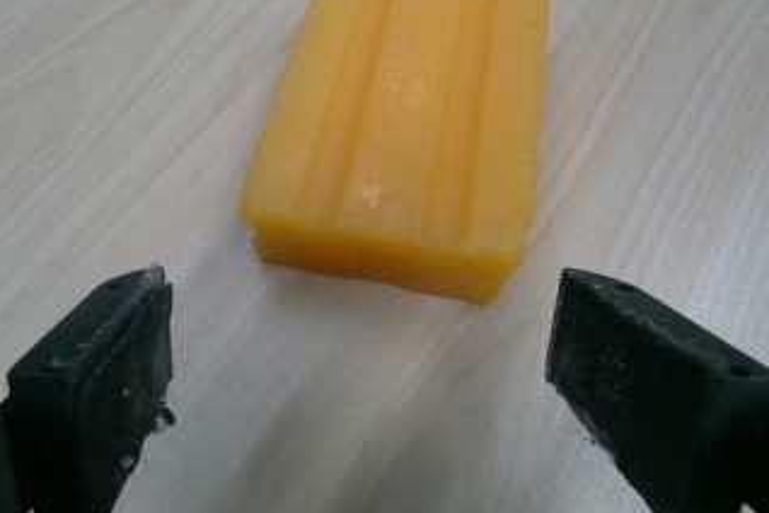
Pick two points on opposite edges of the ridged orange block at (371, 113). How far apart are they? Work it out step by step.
True span ≈ 6.9 cm
Endpoints: (278, 96), (537, 143)
Span in the image = √((537 - 278)² + (143 - 96)²) = 263 px
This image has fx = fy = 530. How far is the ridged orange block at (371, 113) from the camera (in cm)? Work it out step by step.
Distance = focal length × true span / span in the image = 530 × 6.9 / 263 = 13.9 cm
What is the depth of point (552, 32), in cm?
19.2
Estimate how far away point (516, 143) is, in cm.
13.2
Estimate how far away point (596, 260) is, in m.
0.152
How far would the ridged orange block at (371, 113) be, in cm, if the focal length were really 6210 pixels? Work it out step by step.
Distance = focal length × true span / span in the image = 6210 × 6.9 / 263 = 162.9 cm
